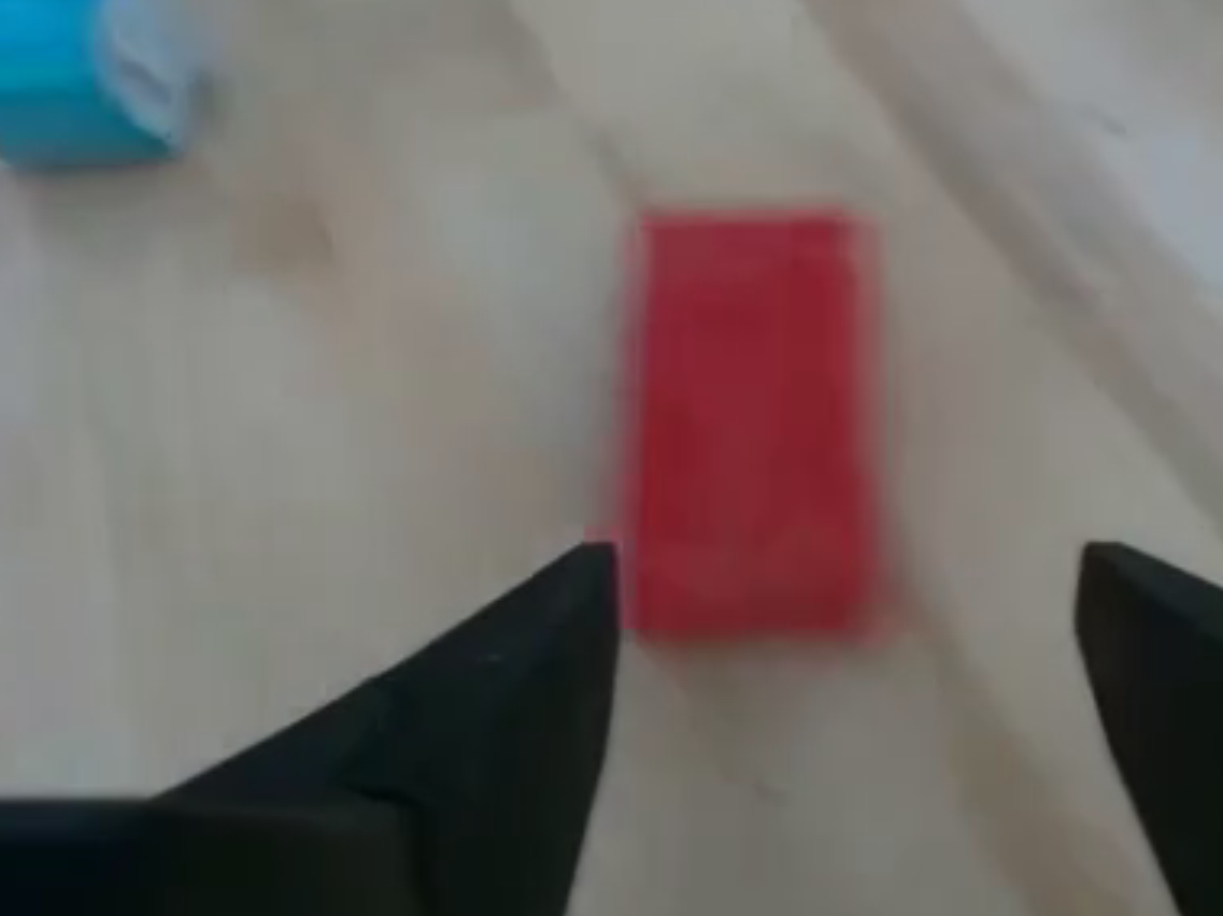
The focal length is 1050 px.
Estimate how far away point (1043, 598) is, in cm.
13.7
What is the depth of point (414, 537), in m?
0.149
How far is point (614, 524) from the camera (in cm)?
14.7
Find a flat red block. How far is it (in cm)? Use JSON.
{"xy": [747, 417], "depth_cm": 13.5}
